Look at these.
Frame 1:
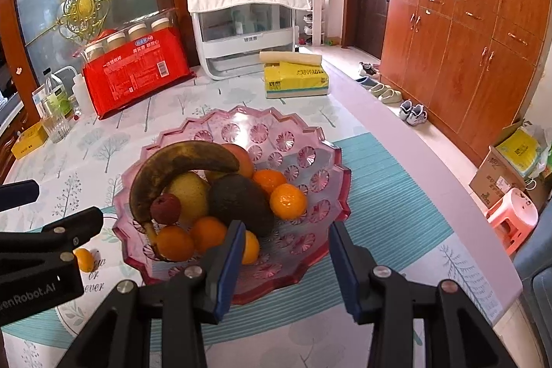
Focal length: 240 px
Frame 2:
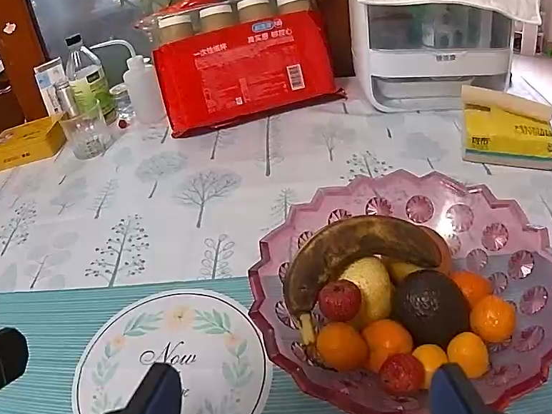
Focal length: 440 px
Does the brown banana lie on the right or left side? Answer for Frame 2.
Right
